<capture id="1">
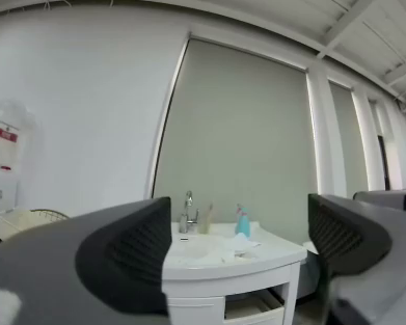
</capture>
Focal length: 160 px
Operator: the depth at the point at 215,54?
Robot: 1.39 m
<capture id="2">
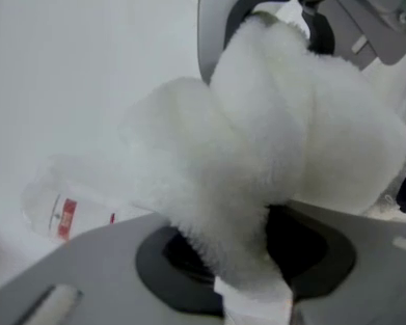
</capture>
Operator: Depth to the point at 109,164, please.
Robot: 0.70 m
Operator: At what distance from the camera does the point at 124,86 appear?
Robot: 0.49 m
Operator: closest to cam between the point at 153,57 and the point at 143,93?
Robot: The point at 153,57
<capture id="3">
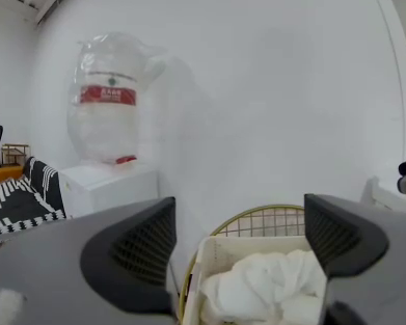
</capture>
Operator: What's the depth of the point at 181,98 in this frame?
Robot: 0.56 m
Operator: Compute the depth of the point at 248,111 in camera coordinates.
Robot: 0.47 m
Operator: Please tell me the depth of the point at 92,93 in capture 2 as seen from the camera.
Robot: 0.49 m
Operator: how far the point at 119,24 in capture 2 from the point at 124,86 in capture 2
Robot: 0.21 m
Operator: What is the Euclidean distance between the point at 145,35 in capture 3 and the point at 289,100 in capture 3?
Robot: 0.72 m
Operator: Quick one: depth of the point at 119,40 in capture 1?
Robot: 1.10 m
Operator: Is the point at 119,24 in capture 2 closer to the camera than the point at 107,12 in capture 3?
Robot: Yep
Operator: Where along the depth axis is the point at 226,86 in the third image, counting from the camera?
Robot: 0.49 m
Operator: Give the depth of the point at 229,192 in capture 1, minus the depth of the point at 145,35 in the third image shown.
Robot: 0.65 m
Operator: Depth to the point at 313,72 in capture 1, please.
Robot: 1.42 m
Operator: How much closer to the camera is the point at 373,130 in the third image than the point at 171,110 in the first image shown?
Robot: 0.94 m
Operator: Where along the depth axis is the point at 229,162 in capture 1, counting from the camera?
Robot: 1.28 m
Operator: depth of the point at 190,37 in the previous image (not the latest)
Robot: 0.41 m
